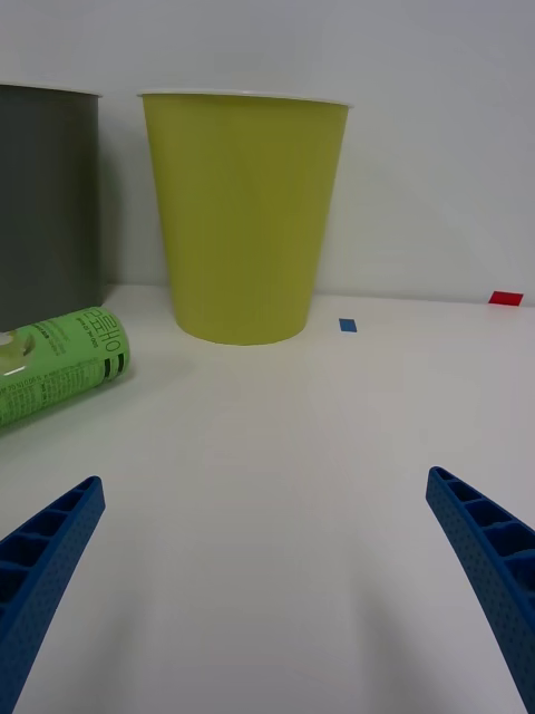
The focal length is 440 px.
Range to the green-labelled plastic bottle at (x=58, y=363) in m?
about 0.320 m
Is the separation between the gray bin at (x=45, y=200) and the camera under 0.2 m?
no
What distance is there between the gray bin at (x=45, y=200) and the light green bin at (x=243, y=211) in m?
about 0.194 m
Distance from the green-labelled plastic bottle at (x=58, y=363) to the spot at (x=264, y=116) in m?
about 0.249 m
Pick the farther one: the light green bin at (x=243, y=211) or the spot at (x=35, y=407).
the light green bin at (x=243, y=211)
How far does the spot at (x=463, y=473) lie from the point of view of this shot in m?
about 0.305 m
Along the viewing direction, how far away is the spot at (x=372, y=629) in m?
about 0.206 m
